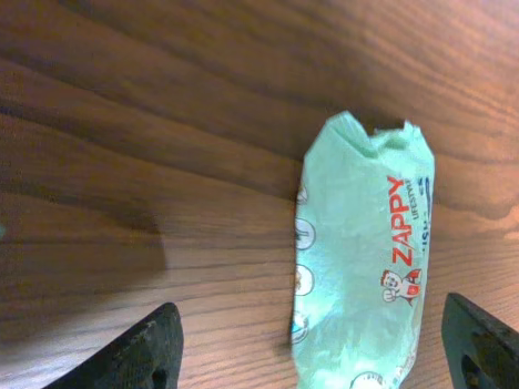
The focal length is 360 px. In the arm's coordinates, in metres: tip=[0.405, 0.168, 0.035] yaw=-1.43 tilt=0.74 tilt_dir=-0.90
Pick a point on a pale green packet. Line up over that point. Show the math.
Pale green packet: pixel (365, 195)
Where the gripper would land: (231, 287)
Offset right in the image ≈ 0.052 m
Offset up in the image ≈ 0.032 m
Image right, in the arm's axes = (cos(yaw), sin(yaw)) = (cos(-1.43), sin(-1.43)) = (0.140, -0.990)
Image up, in the arm's axes = (-sin(yaw), cos(yaw)) = (0.990, 0.140)
Move = offset right · image right + offset up · image up = 0.052 · (0.140, -0.990) + 0.032 · (0.990, 0.140) = (0.039, -0.047) m
Target = tip + move = (0.405, 0.168) + (0.039, -0.047) = (0.444, 0.121) m
Distance to move = √(0.039² + (-0.047)²) = 0.061 m
Lined up already (within 0.02 m)? 0.061 ≥ 0.02, so no
